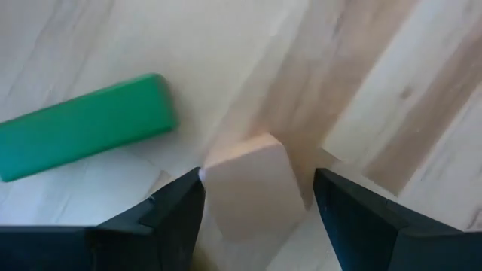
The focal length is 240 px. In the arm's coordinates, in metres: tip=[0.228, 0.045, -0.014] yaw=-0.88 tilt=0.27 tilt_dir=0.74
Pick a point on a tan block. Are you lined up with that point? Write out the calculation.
Tan block: at (252, 184)
Going straight down, the gripper lands at: (265, 180)
Gap right in the picture: about -0.006 m
Gap up in the picture: about 0.004 m
Picture right, in the arm's axes = (cos(yaw), sin(yaw)) = (cos(-0.88), sin(-0.88)) = (0.637, -0.771)
Picture up, in the arm's axes = (-sin(yaw), cos(yaw)) = (0.771, 0.637)
Move = gap right * picture right + gap up * picture up = -0.006 * (0.637, -0.771) + 0.004 * (0.771, 0.637) = (-0.001, 0.007) m
Goal = tip + move = (0.228, 0.045) + (-0.001, 0.007) = (0.227, 0.052) m
Distance to move = sqrt((-0.001)^2 + 0.007^2) = 0.007 m
Lined up (within 0.02 m)? 0.007 < 0.02, so yes
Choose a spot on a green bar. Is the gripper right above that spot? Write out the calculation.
Green bar: at (83, 126)
Going straight down, the gripper lands at: (265, 180)
Gap right in the picture: about -0.073 m
Gap up in the picture: about 0.026 m
Picture right, in the arm's axes = (cos(yaw), sin(yaw)) = (cos(-0.88), sin(-0.88)) = (0.637, -0.771)
Picture up, in the arm's axes = (-sin(yaw), cos(yaw)) = (0.771, 0.637)
Move = gap right * picture right + gap up * picture up = -0.073 * (0.637, -0.771) + 0.026 * (0.771, 0.637) = (-0.026, 0.073) m
Goal = tip + move = (0.228, 0.045) + (-0.026, 0.073) = (0.202, 0.118) m
Distance to move = sqrt((-0.026)^2 + 0.073^2) = 0.077 m
Lined up (within 0.02 m)? 0.077 >= 0.02, so no
